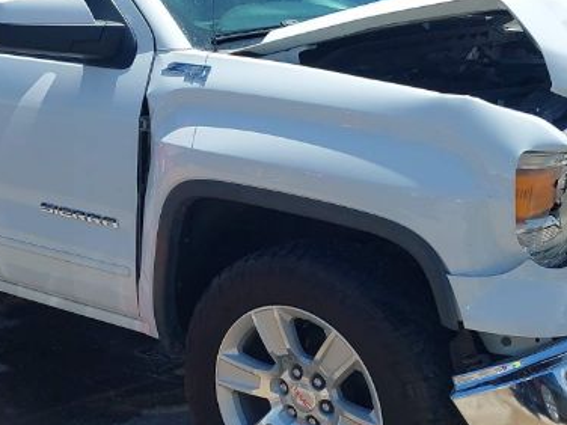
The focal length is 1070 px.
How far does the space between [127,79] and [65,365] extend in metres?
1.68

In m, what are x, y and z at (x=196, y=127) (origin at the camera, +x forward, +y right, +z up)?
(3.19, -0.26, 0.26)

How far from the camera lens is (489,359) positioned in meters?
2.85

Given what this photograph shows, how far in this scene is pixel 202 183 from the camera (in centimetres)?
317

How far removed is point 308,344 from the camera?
10.6 ft

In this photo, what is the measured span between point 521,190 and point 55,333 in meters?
2.86

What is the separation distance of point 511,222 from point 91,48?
4.76ft

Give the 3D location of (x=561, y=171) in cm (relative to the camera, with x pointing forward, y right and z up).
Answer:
(277, 71, 11)

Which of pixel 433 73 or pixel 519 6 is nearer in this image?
pixel 519 6

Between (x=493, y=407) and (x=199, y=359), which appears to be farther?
(x=199, y=359)

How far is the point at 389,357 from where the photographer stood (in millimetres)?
2847

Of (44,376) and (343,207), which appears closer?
(343,207)

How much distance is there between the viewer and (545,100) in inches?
132

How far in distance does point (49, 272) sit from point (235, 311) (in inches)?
36.8

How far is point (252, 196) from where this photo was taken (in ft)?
10.1

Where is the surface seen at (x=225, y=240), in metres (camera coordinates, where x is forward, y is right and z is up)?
(3.49, -0.19, -0.09)

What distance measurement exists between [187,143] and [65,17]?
57 cm

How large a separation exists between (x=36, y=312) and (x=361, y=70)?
2429 mm

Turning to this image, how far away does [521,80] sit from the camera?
12.3ft

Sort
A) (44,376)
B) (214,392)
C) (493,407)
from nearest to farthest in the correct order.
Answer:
1. (493,407)
2. (214,392)
3. (44,376)

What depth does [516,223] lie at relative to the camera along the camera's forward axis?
8.89ft

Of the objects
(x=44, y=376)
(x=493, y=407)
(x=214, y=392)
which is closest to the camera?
(x=493, y=407)

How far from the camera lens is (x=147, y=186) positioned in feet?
11.0
